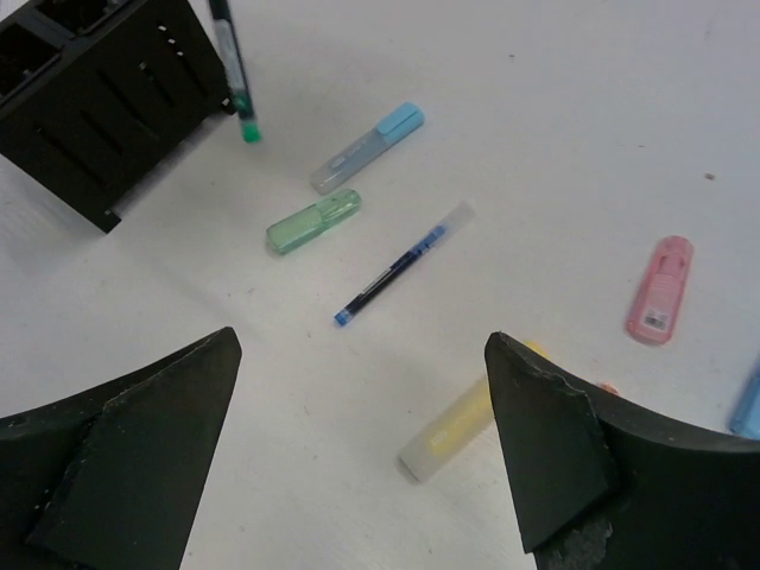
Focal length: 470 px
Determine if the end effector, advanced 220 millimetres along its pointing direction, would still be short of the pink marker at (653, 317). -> Nope
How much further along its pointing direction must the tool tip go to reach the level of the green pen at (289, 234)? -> 199 millimetres
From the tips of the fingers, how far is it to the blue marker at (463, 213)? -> 258 millimetres
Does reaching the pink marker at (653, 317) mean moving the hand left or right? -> Right
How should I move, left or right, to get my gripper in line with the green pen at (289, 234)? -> Left
